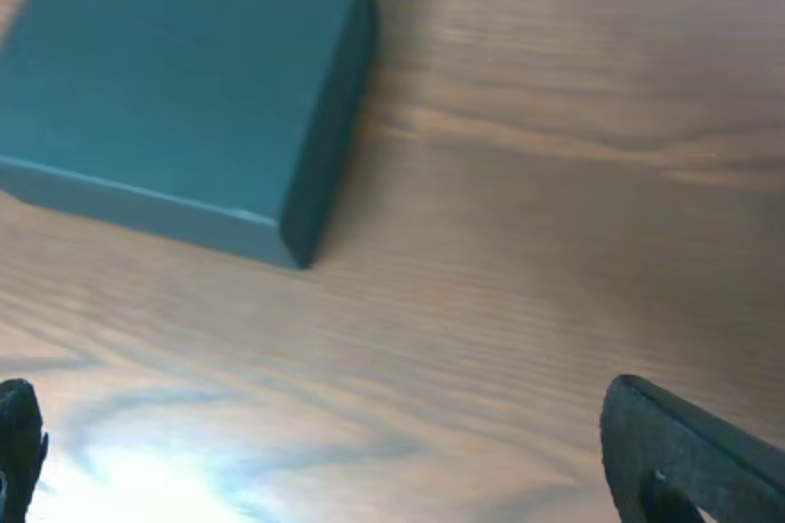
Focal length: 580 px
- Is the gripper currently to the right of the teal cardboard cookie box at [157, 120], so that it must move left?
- yes
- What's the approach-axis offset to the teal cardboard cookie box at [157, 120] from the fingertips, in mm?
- 218 mm
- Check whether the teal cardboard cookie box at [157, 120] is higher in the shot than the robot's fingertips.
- yes
